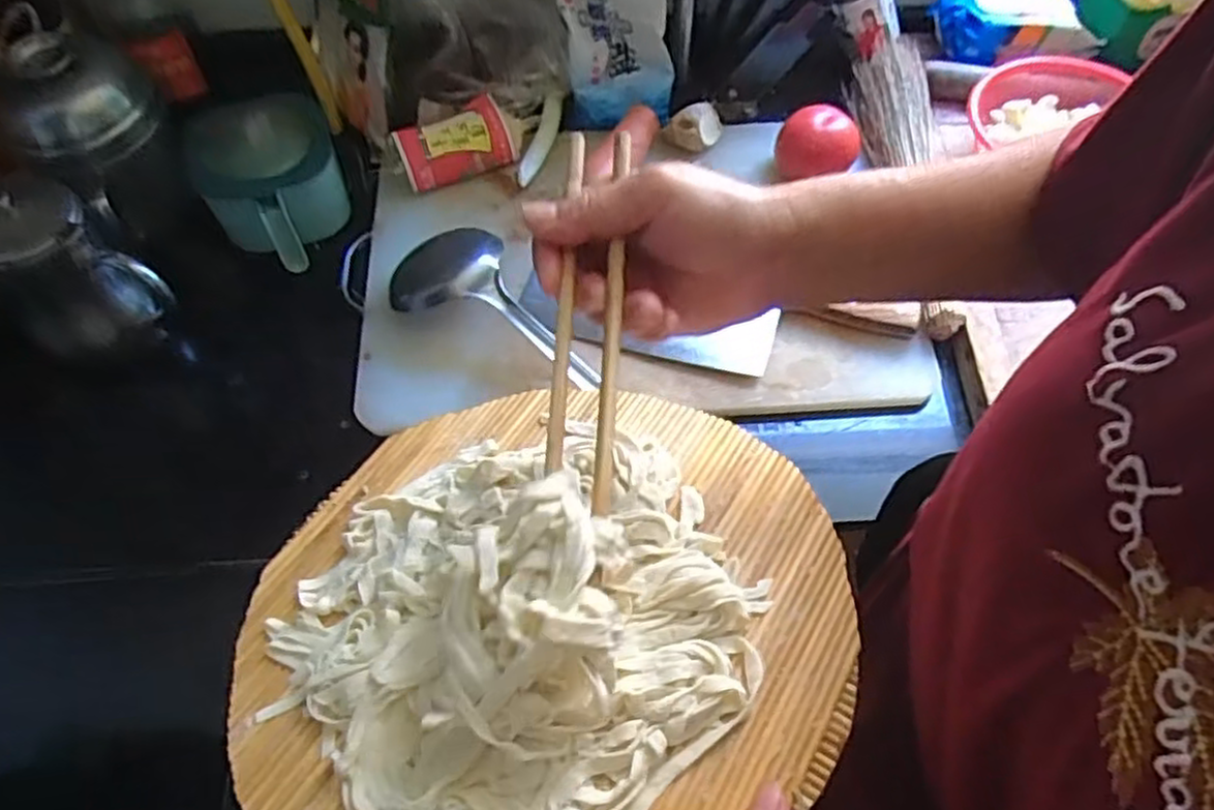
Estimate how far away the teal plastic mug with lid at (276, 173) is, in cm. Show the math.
Opposite edges: (243, 100), (295, 273)
Real size ≈ 16.9 cm
Size in the image = sqrt((295 - 243)^2 + (273 - 100)^2) = 181 px
Focal length ≈ 770 px
Depth = focal length * real size / size in the image = 770 * 16.9 / 181 = 71.9 cm
